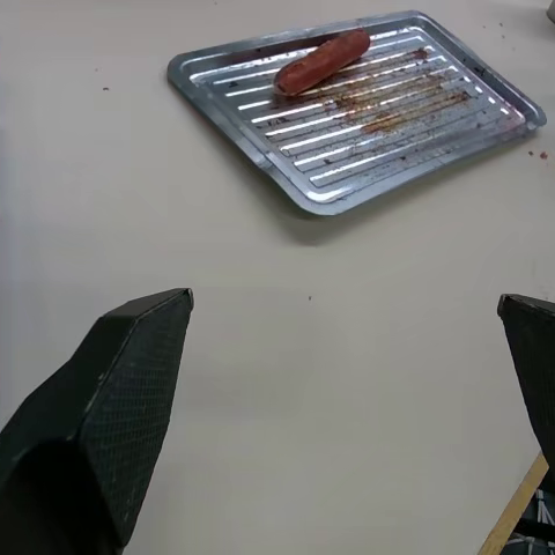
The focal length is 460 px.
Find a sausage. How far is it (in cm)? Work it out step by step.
Position in the image: (301, 74)
Edges: (315, 50), (330, 76)
Size in pixels = √((330 − 315)² + (76 − 50)²) = 30 px
Real size ≈ 2.0 cm
Distance = focal length × real size ÷ size in pixels = 460 × 2.0 ÷ 30 = 30.7 cm
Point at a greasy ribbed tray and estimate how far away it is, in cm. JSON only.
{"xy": [420, 104], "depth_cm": 33.3}
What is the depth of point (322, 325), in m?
0.214
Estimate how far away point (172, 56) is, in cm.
29.7
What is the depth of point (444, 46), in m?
0.387
